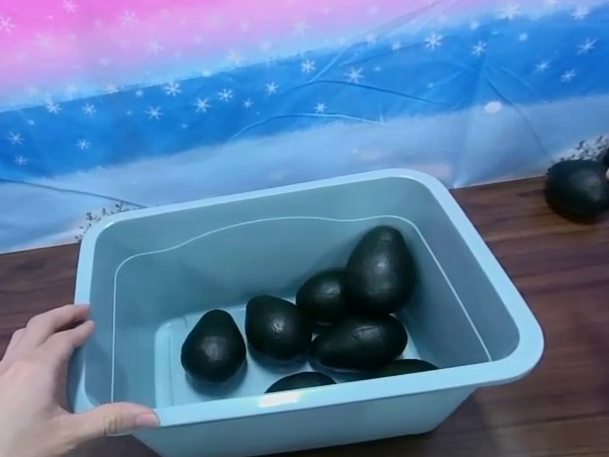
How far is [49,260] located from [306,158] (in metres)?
0.374

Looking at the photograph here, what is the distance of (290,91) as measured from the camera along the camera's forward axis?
0.600 metres

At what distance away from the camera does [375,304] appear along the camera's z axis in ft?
1.597

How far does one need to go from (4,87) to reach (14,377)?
38.6cm

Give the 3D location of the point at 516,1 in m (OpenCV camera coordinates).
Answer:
(0.207, -0.252, 0.590)

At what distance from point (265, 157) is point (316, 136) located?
0.067 metres

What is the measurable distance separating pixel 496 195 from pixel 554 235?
91mm

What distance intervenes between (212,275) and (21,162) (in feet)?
0.897

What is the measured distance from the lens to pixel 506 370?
349mm

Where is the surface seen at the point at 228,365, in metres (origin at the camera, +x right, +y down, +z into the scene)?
(-0.072, 0.147, 0.475)

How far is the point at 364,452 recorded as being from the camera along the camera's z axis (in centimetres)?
47.2

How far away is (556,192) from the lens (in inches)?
27.97

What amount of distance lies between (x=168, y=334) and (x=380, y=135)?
0.371 meters

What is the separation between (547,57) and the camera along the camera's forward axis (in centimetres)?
63.2

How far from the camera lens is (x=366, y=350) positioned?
48.2 cm

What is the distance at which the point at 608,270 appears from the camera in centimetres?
63.3

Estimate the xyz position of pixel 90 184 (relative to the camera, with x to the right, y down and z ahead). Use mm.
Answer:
(-269, -64, 611)

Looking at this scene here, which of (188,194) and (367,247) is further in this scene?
(188,194)

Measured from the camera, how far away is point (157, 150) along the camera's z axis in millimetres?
603

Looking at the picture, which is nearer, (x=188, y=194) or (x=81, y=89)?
(x=81, y=89)
